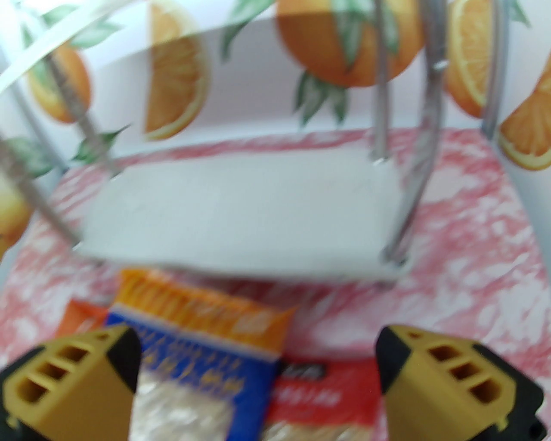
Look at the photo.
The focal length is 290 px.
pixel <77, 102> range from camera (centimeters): 37.4
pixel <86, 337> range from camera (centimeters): 7.2
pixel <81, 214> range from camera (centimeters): 56.1
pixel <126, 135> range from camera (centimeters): 65.8
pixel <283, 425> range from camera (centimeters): 19.0
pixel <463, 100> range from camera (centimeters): 43.4
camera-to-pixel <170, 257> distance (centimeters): 33.6
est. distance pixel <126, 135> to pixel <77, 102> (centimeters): 28.7
